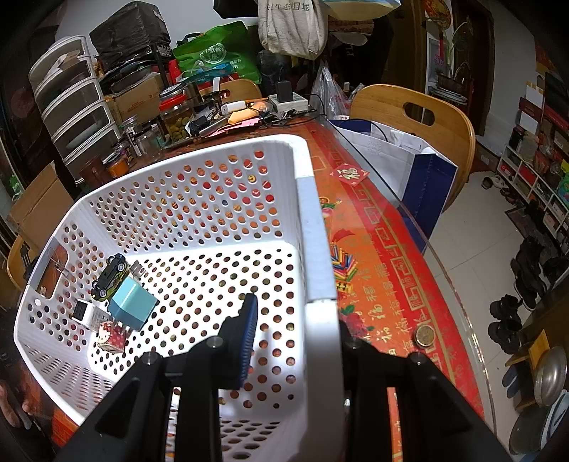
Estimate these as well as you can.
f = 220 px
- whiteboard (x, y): not in view
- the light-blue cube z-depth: 0.181 metres
